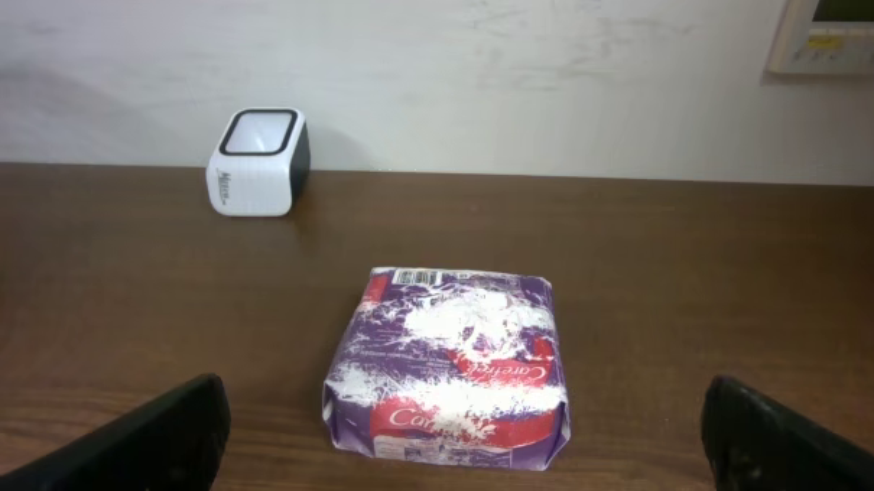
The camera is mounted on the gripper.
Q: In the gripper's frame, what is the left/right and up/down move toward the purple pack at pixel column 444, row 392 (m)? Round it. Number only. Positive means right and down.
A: -0.01, 0.10
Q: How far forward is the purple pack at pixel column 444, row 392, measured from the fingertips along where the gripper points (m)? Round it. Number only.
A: 0.11
